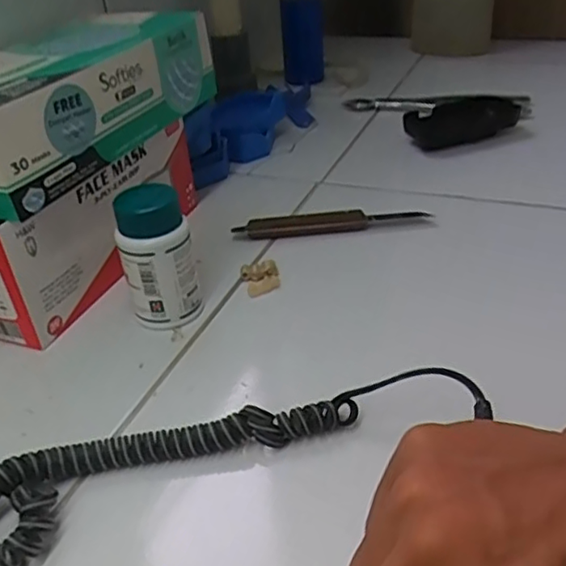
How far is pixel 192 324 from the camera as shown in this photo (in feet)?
1.287

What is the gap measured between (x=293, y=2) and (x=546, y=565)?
2.256 ft

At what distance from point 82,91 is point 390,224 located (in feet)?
0.790

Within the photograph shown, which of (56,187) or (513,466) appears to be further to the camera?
(56,187)

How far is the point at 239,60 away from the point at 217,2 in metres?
0.062

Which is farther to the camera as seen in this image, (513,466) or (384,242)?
(384,242)

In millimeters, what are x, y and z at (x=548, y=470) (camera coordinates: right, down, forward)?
(86, 61, 200)

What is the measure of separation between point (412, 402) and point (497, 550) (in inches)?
5.07

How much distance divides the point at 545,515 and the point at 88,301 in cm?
30.4

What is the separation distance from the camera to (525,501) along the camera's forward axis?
0.616 ft

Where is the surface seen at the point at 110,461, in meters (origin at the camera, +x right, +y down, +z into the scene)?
(-0.083, 0.086, 0.296)

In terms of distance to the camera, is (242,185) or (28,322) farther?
(242,185)

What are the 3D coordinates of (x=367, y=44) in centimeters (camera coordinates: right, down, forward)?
(12.7, -36.0, 92.4)

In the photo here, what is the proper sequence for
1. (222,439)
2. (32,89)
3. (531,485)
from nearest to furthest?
(531,485) → (222,439) → (32,89)

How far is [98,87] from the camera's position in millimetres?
365

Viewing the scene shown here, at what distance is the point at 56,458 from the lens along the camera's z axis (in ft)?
0.956

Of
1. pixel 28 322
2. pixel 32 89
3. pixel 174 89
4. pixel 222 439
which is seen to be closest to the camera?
pixel 222 439

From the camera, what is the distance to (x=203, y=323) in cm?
39.5

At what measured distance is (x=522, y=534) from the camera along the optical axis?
0.584ft

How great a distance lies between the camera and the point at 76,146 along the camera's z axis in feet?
1.177

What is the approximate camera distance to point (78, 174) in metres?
0.365

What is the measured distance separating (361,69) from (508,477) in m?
0.686

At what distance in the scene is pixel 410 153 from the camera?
58.8 centimetres
